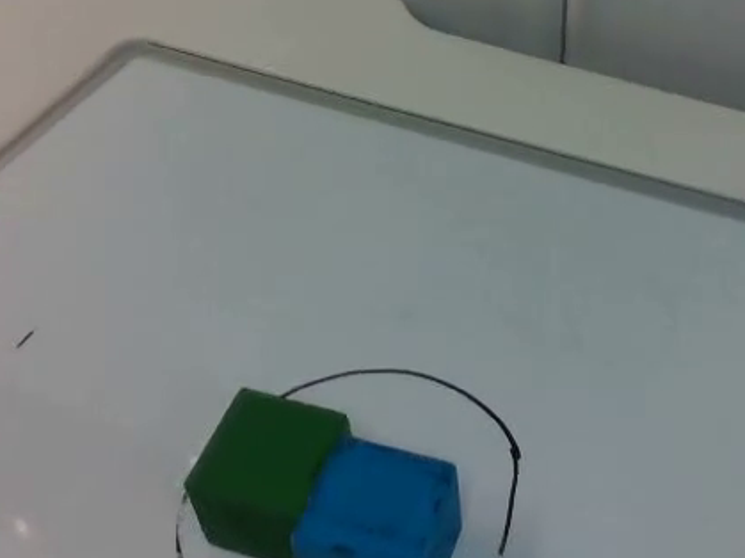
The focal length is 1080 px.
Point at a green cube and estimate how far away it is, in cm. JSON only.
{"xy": [265, 473], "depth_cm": 42.2}
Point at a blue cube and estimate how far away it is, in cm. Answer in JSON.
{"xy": [377, 530], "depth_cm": 40.1}
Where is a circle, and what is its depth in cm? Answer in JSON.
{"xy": [512, 445], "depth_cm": 48.8}
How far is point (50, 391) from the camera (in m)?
0.52
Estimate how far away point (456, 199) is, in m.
0.60
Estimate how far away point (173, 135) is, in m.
0.65
